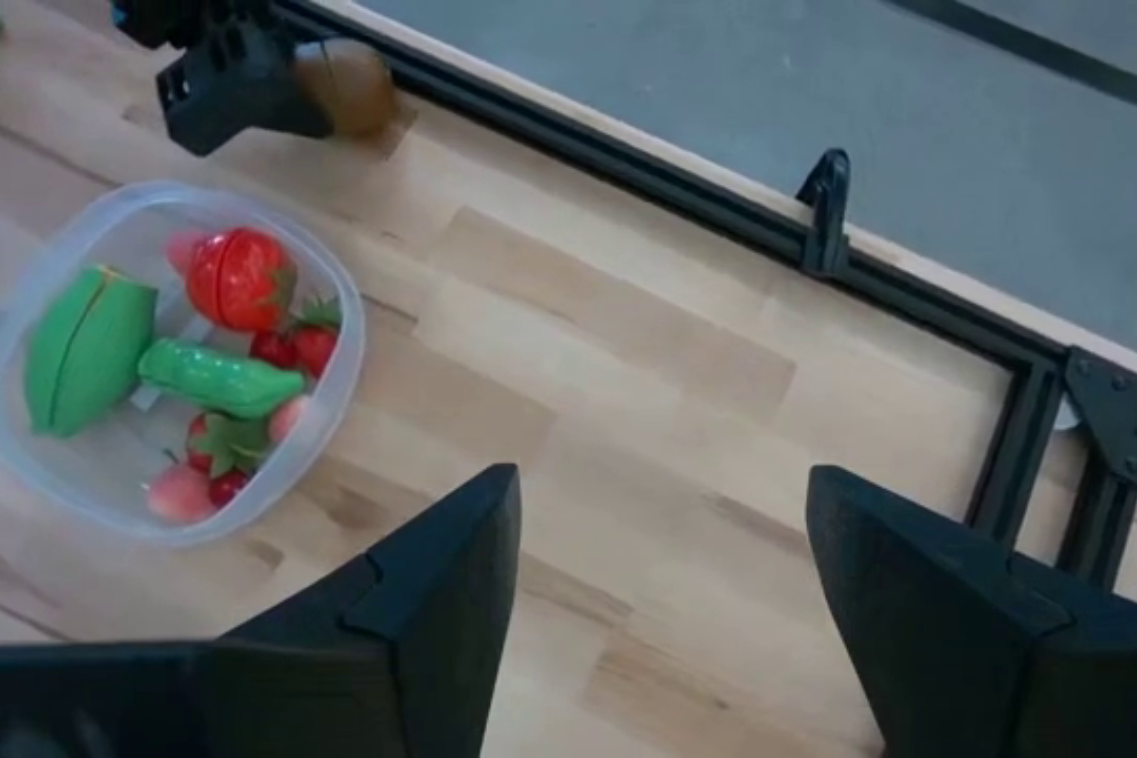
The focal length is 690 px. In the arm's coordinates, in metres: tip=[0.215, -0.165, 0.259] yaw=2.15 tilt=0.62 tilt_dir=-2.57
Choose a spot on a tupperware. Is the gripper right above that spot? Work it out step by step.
Tupperware: pixel (142, 466)
Where the gripper would land: (637, 544)
Gap right in the picture ≈ -0.264 m
Gap up in the picture ≈ 0.040 m
Picture right, in the arm's axes = (cos(yaw), sin(yaw)) = (cos(2.15), sin(2.15)) = (-0.547, 0.837)
Picture up, in the arm's axes = (-sin(yaw), cos(yaw)) = (-0.837, -0.547)
Move = gap right × picture right + gap up × picture up = -0.264 × (-0.547, 0.837) + 0.040 × (-0.837, -0.547) = (0.111, -0.243) m
New position = tip + move = (0.215, -0.165) + (0.111, -0.243) = (0.326, -0.408) m
Distance to move = √(0.111² + (-0.243)²) = 0.267 m
Lined up (within 0.02 m)? 0.267 ≥ 0.02, so no
